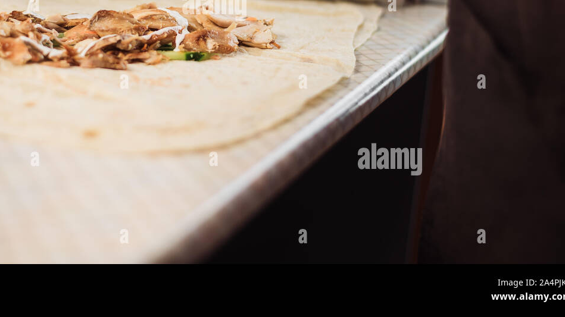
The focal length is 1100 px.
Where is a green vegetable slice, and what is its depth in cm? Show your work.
Location: (187, 56)
Edges: (163, 55), (211, 56)
Size in pixels = sqrt((211 - 163)^2 + (56 - 55)^2) = 48 px
Physical size: about 3.2 cm
Distance from the camera = focal length * physical size / size in pixels = 1100 * 3.2 / 48 = 73.3 cm
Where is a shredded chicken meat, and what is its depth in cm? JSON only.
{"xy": [91, 37], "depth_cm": 74.9}
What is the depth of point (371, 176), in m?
0.846
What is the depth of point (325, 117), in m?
0.672
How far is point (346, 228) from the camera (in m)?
0.842
